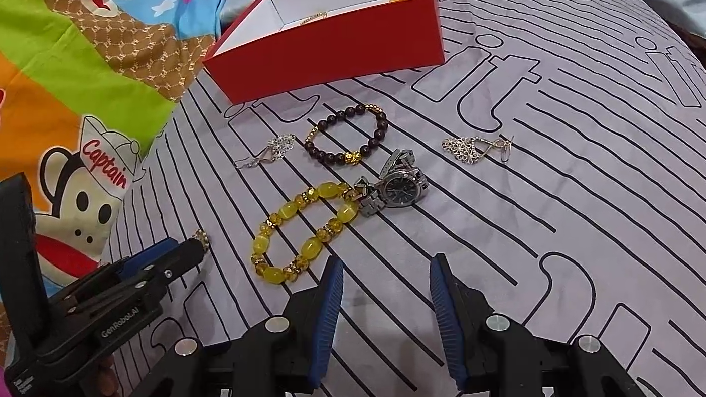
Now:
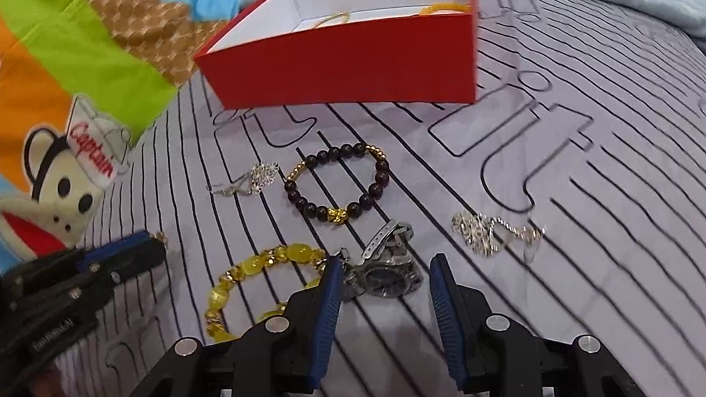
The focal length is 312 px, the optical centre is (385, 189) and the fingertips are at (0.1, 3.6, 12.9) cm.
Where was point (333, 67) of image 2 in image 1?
[327, 52]
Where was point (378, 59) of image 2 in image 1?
[363, 40]
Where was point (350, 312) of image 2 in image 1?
[376, 223]
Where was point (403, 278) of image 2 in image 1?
[414, 184]
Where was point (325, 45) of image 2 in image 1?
[319, 35]
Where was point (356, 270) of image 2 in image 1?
[376, 186]
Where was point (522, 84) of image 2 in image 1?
[480, 44]
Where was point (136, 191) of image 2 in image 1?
[159, 188]
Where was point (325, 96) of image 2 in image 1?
[322, 78]
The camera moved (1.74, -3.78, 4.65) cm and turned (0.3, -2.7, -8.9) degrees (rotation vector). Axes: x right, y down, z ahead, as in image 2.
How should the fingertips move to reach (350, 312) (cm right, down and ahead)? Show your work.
Match in image 1: (376, 223)
Lens distortion: too large to triangulate
Depth ≈ 14.0 cm
Right of the camera ≈ -1.7 cm
Down from the camera ≈ 5.9 cm
Offset = (right, down, depth) − fingertips = (-1.7, 5.9, 14.0) − (0.1, 3.6, 12.9) = (-1.8, 2.3, 1.1) cm
Would the fingertips close on that exact spot? no
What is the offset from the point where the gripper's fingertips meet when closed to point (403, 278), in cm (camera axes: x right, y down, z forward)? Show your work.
Match in image 1: (414, 184)
Lens distortion: small
With the camera's turn undone = (414, 184) rotated by (-0.3, 2.7, 8.9) degrees = (429, 191)
Parallax in y = 191 − 278 = -87 px
Pixels from centre = 191 − 189 = 2 px
Depth = (focal length × move down − pixels from centre × move ahead) ÷ parallax = (312 × (-3.78) − 2 × 4.65) ÷ (-87) = (-1179.36 − 9.3) ÷ (-87) = -1188.66 ÷ (-87) = 13.7 cm
Right of the camera = (x − centre x) × depth ÷ focal length = (403 − 385) × 13.7 ÷ 312 = 0.8 cm
Down from the camera = (y − centre y) × depth ÷ focal length = (278 − 189) × 13.7 ÷ 312 = 3.9 cm
Offset = (right, down, depth) − fingertips = (0.8, 3.9, 13.7) − (0.1, 3.6, 12.9) = (0.7, 0.3, 0.8) cm
Would the fingertips close on that exact spot? maybe
